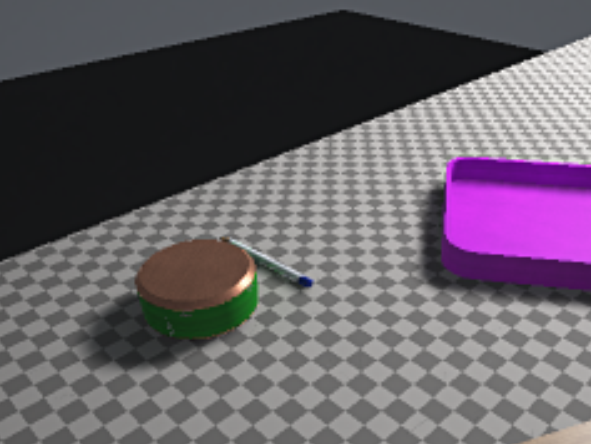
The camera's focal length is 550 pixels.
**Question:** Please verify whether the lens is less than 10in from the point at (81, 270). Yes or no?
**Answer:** no

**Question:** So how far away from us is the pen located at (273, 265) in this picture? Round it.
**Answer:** about 18in

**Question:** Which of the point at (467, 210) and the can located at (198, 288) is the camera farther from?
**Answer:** the point at (467, 210)

